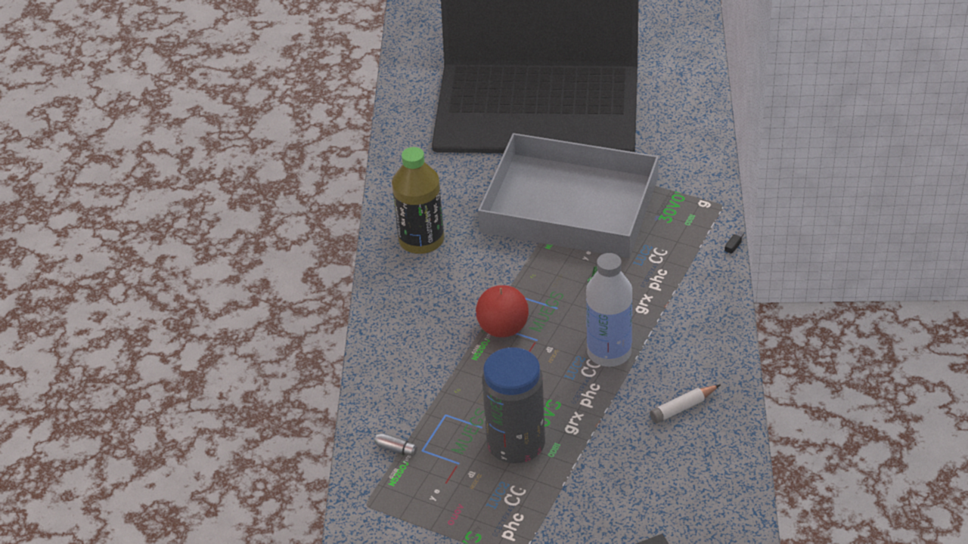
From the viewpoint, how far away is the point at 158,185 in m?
3.829

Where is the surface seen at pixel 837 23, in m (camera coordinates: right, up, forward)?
(0.601, 0.422, 3.005)

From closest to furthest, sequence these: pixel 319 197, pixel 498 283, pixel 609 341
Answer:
pixel 609 341 < pixel 498 283 < pixel 319 197

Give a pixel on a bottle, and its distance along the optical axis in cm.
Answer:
(417,204), 240.6 cm

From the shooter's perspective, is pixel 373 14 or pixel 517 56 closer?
pixel 517 56

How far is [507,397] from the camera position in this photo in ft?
6.902

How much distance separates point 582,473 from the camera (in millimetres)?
2176

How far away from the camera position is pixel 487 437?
7.184 feet

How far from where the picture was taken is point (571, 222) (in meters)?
2.496

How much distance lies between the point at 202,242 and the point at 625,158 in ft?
4.583

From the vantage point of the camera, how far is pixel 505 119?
2654mm

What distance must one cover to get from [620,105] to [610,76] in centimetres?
7.1

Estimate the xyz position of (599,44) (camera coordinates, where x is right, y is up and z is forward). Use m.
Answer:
(0.177, 0.350, 2.714)

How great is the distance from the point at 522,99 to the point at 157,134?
4.907 ft

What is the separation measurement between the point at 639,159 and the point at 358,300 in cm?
46.1

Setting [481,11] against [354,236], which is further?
[354,236]

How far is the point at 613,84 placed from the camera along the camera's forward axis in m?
2.701

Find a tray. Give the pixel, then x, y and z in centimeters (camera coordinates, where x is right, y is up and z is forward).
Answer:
(569,195), at (12.3, 11.0, 253.7)

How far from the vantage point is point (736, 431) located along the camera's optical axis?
87.07 inches
